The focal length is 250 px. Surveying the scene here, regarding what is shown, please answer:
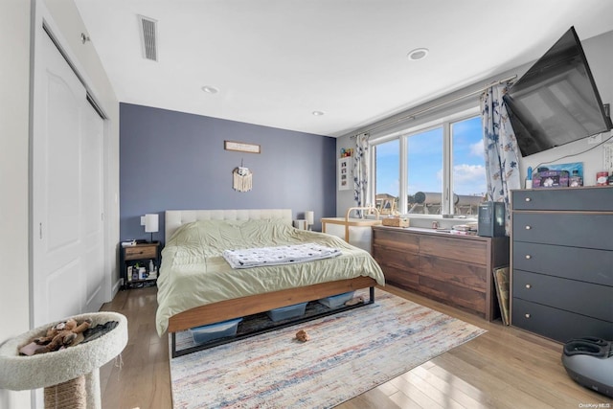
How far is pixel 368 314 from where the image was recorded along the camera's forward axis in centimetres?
261

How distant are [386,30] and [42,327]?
2777 mm

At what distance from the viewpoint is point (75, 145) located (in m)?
1.96

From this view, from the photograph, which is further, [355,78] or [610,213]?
[355,78]

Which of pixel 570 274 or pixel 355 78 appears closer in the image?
pixel 570 274

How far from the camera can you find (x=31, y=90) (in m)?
1.17

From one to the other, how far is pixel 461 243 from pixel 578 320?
1000 mm

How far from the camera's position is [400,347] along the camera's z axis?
6.66ft

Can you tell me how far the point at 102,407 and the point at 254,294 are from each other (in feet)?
3.53

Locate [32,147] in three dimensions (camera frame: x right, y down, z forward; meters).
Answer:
(-1.26, -0.26, 1.17)

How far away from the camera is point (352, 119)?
4.20 meters

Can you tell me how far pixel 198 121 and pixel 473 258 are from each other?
163 inches

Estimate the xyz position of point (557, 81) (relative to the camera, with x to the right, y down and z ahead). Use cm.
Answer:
(200, -97, 201)

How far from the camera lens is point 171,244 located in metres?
3.32

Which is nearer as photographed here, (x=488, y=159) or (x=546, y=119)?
(x=546, y=119)

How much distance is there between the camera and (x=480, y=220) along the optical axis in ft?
8.51

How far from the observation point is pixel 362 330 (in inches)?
90.2

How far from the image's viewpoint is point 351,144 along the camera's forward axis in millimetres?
4945

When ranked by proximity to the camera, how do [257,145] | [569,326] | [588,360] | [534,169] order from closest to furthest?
1. [588,360]
2. [569,326]
3. [534,169]
4. [257,145]

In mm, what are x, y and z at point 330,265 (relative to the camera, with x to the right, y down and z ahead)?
(244, 612, 2527)

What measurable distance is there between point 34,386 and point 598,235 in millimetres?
3259

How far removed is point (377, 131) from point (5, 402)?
14.9ft

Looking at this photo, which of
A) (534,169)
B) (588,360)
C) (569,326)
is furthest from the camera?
(534,169)
